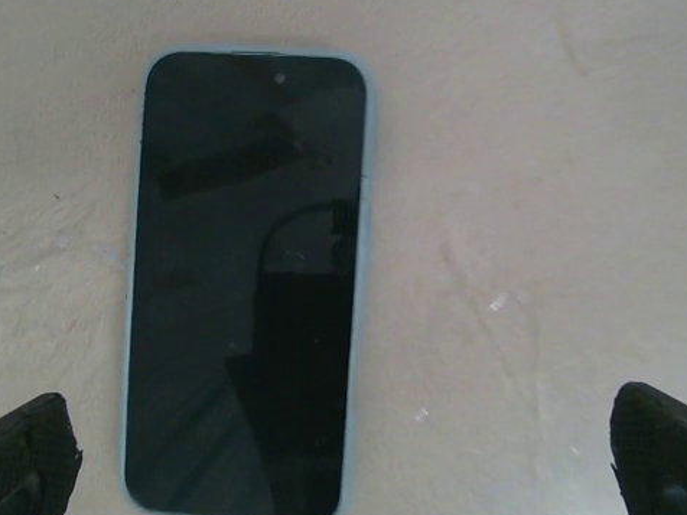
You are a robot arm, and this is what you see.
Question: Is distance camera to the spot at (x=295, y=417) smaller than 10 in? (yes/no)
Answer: yes

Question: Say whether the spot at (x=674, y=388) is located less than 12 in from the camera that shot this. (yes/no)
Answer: yes

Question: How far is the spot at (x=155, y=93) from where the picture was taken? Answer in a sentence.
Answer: I'd say 7.1 in.

